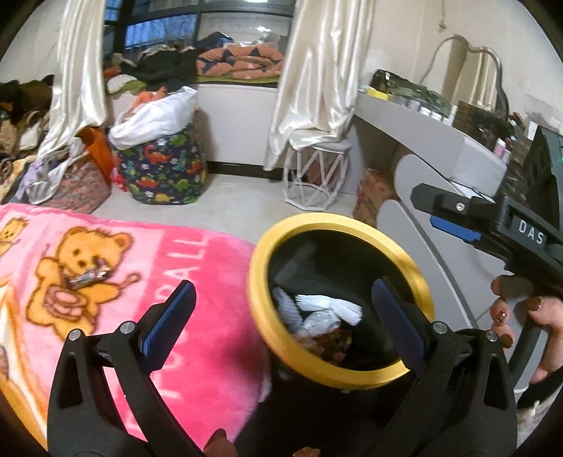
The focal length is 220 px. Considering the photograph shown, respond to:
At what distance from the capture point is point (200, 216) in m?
1.112

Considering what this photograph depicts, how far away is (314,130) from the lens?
1107 mm

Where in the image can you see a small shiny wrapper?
[90,276]

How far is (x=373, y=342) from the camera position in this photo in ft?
1.057

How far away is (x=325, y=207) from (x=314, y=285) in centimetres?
93.8

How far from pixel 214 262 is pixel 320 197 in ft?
3.866

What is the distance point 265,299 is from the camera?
0.211 meters

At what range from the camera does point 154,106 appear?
2.523ft

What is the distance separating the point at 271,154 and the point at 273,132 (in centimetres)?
13.5

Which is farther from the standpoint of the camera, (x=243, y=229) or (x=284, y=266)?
(x=243, y=229)

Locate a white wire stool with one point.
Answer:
(338,145)

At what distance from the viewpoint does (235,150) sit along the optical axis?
137.5 cm

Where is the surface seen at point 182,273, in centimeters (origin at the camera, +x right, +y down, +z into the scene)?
(-13.0, 6.5, 25.9)

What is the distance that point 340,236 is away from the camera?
1.181 ft

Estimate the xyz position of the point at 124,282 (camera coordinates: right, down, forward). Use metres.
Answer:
(-0.210, 0.079, 0.228)

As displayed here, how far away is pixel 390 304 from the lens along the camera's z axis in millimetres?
86

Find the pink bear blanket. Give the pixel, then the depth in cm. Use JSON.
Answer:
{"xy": [130, 298], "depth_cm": 21.1}

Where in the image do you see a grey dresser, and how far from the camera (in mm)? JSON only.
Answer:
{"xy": [440, 141], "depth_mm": 478}

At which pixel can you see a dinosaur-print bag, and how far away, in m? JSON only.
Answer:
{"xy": [165, 169], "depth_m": 0.948}

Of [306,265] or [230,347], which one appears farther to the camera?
[306,265]

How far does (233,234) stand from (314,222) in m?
0.785

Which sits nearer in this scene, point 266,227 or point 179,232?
point 179,232
